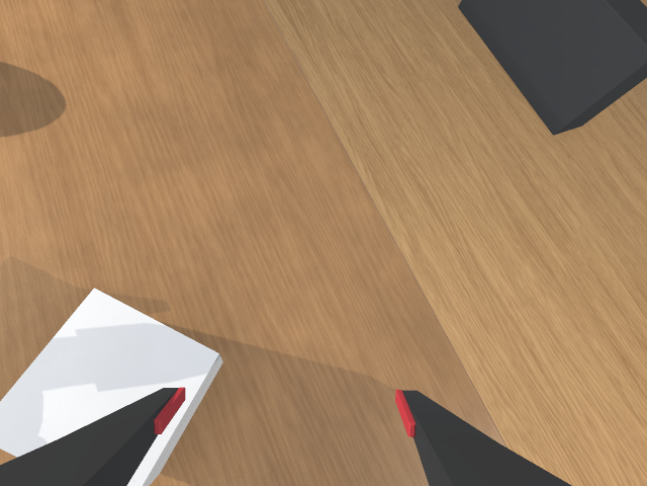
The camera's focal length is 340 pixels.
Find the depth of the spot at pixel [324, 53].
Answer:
That's 130.4 cm.
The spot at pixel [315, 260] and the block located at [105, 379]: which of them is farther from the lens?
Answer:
It's the spot at pixel [315, 260].
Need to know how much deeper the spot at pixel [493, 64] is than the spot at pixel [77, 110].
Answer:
Just about 130.7 cm.
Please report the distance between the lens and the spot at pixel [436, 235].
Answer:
Somewhere near 111.1 cm.
